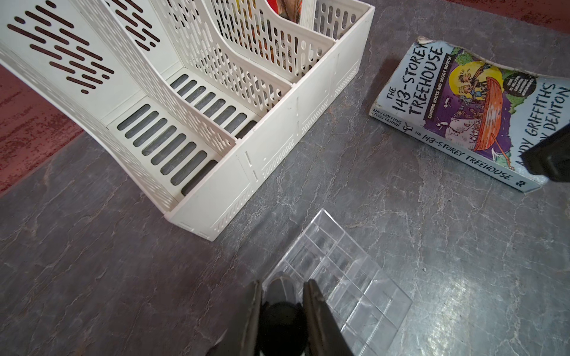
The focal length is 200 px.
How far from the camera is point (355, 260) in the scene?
0.213 meters

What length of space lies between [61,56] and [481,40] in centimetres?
61.8

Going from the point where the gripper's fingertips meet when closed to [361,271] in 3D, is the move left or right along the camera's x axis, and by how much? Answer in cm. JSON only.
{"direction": "right", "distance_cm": 8.1}

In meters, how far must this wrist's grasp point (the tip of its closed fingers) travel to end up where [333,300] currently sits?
0.132

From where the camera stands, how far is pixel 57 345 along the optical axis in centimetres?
20.0

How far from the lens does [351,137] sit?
27.9cm

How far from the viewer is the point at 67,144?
309 mm

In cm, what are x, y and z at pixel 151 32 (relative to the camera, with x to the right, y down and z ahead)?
(-19.3, -20.0, 29.5)

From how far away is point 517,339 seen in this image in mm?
177

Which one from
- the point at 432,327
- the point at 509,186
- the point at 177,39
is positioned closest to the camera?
the point at 432,327

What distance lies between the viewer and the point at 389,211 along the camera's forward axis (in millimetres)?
232

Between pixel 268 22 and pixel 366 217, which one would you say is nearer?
pixel 366 217

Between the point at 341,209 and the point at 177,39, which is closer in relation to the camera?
the point at 341,209

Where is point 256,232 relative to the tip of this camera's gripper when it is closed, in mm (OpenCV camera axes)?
(-31, 10, 137)

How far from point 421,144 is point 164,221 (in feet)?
1.129

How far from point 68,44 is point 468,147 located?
1.607ft

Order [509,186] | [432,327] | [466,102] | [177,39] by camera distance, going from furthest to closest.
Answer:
[177,39] > [466,102] > [509,186] > [432,327]

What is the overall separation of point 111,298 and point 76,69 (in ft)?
0.869

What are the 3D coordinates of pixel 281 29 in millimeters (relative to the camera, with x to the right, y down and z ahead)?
(-2, -182, 264)

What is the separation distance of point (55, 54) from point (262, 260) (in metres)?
0.330

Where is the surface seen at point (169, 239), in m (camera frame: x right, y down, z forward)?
(-0.133, 0.069, 0.236)

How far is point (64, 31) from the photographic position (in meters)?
0.230

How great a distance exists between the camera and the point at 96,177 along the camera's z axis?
281 mm

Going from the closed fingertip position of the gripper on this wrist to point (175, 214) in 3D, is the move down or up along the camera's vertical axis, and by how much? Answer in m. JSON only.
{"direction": "up", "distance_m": 0.023}

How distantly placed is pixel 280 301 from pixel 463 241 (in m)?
0.234

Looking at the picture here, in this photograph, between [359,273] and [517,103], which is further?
[517,103]

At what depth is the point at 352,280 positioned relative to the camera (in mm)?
205
